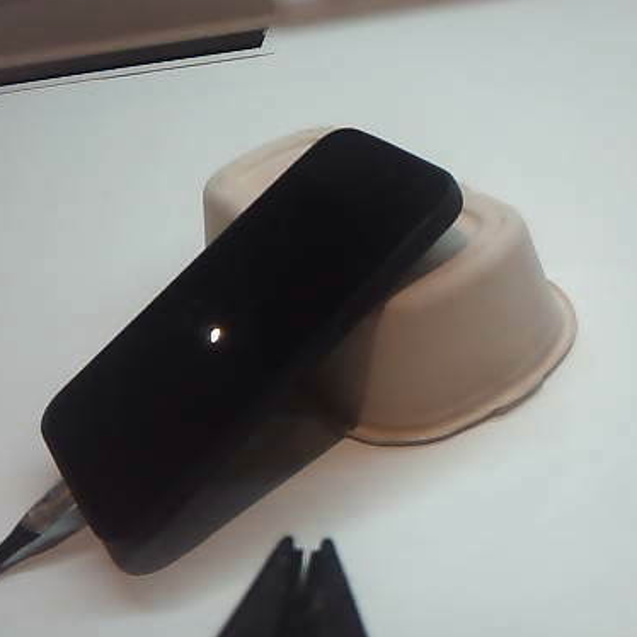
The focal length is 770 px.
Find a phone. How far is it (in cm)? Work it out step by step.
Location: (188, 418)
Edges: (89, 522), (447, 172)
Apparent span = sqrt((447 - 89)**2 + (522 - 172)**2) = 501 px
Physical span ~ 16.3 cm
Depth = focal length * physical span / apparent span = 770 * 16.3 / 501 = 25.1 cm
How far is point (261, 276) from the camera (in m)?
0.270
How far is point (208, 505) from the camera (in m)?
0.266
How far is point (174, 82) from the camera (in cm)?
60.3
